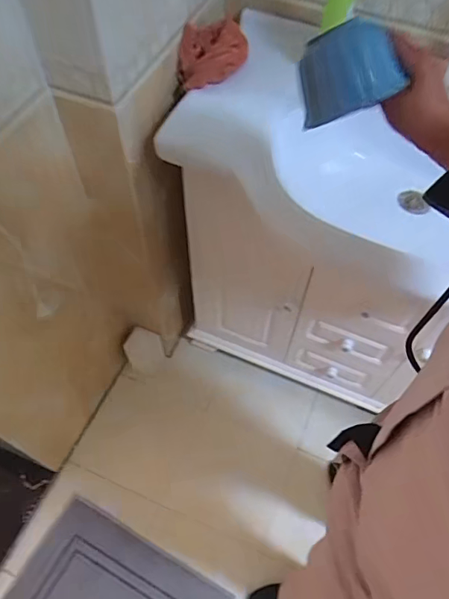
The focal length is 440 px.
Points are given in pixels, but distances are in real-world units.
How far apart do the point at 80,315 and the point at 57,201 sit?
405mm

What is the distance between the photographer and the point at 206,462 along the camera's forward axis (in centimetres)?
132.5

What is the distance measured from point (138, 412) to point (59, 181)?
2.510ft

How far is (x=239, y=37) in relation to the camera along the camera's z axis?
2.938ft

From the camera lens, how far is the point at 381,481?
296 millimetres

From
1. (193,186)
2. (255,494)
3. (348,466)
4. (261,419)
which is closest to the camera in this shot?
(348,466)

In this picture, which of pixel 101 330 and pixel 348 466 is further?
pixel 101 330

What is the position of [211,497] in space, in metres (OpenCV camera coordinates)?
(-0.037, 0.569, 1.243)

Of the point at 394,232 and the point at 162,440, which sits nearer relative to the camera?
the point at 394,232

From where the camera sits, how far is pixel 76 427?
4.111 ft

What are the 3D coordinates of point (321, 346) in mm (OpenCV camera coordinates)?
(260, 126, 1176)

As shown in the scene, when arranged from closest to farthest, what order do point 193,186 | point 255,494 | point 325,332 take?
point 193,186 < point 325,332 < point 255,494

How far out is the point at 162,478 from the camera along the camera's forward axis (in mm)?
1271

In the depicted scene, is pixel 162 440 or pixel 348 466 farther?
pixel 162 440

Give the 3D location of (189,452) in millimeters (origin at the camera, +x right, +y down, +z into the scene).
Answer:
(-109, 471, 1339)

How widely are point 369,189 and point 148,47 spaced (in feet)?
1.57

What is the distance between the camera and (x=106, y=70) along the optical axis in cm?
71.9

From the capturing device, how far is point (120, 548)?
1.13m

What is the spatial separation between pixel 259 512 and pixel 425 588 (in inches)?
42.51

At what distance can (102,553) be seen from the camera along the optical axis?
1128 millimetres

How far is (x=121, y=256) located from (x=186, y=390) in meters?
0.51

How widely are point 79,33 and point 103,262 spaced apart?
0.62 metres

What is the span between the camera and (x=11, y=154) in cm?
74.0
